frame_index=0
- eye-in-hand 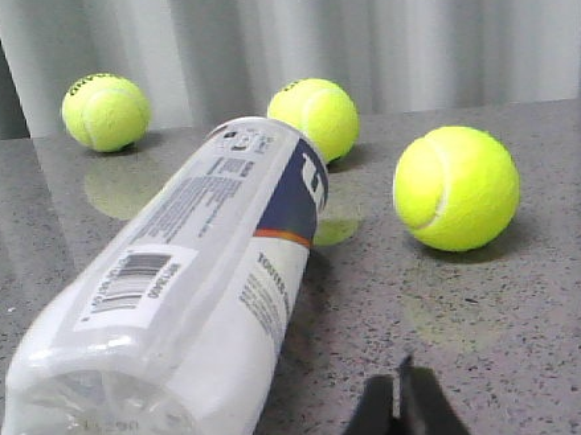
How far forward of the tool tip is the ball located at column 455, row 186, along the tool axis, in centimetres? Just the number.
21.1
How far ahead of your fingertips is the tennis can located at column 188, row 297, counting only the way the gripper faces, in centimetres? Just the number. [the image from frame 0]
8.0
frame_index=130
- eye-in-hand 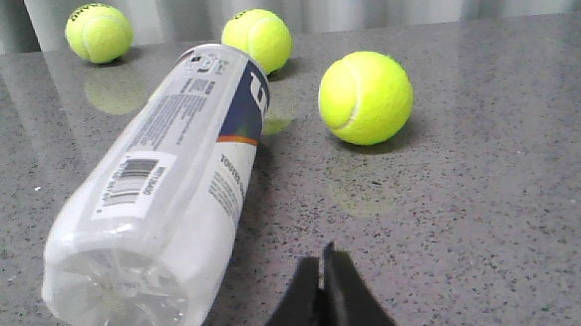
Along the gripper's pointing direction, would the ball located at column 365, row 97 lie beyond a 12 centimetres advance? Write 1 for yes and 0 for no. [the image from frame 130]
1
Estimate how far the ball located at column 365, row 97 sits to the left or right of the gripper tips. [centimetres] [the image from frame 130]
right 2.8
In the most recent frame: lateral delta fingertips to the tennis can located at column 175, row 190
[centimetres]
left 6.2
